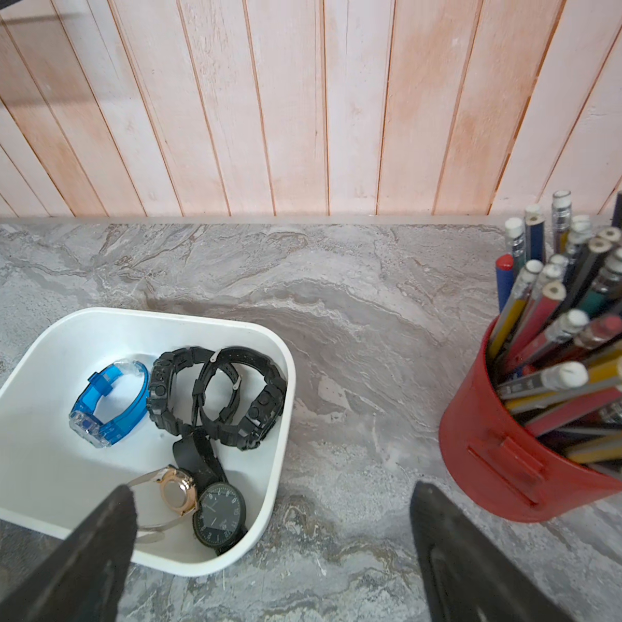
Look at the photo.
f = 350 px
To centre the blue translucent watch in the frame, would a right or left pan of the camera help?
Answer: Left
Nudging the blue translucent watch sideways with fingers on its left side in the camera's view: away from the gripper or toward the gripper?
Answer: Toward the gripper
